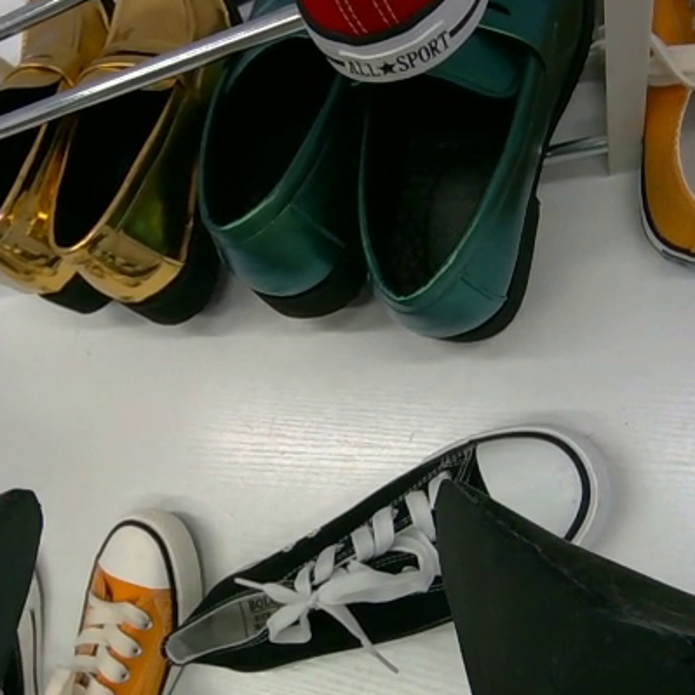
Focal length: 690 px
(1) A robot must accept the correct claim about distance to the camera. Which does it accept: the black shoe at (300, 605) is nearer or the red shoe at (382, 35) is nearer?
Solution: the red shoe is nearer
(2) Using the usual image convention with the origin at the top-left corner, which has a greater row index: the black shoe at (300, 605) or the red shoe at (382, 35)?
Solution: the black shoe
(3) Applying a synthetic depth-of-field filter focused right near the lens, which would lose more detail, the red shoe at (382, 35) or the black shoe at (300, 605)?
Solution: the black shoe
